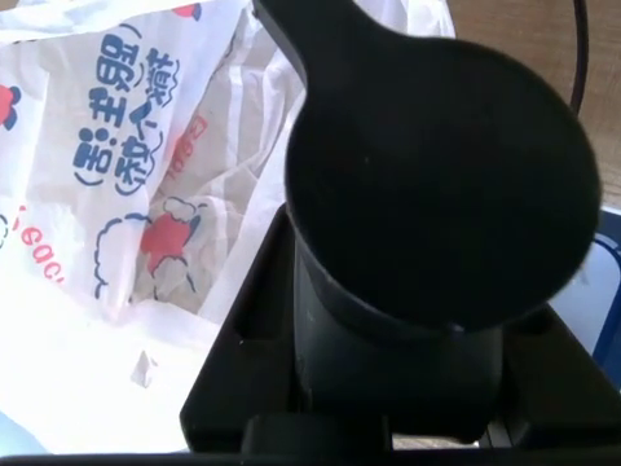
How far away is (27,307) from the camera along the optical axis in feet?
0.797

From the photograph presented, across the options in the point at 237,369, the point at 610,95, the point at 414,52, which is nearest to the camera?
the point at 414,52

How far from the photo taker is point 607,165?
216 millimetres

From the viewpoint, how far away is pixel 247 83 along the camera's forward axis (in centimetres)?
30.0

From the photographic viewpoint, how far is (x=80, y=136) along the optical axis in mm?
298

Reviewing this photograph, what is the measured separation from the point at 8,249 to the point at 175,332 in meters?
0.114

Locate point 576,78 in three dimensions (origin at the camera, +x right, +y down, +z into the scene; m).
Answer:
(0.150, -0.087, 0.228)

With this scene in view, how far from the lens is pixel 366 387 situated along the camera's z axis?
7.0 centimetres

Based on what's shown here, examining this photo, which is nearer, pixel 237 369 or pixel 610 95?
pixel 237 369

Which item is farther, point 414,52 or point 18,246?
point 18,246

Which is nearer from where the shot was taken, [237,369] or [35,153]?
[237,369]

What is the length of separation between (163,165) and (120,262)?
2.98 inches

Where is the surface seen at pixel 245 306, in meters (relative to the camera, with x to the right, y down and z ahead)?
(-0.014, 0.016, 0.091)

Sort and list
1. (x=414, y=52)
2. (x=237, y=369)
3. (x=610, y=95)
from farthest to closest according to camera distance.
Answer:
(x=610, y=95)
(x=237, y=369)
(x=414, y=52)

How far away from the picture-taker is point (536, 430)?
0.224 feet

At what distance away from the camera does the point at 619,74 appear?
8.79 inches

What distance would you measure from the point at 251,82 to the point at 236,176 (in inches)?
2.66

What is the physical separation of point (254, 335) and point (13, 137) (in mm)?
275

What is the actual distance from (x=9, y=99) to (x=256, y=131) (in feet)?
0.515

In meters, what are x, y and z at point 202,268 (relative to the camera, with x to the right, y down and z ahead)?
(-0.075, 0.025, 0.299)

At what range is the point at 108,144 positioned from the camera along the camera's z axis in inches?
11.95

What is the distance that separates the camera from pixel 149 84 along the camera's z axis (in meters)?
0.302

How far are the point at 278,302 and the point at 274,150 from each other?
18.7 cm
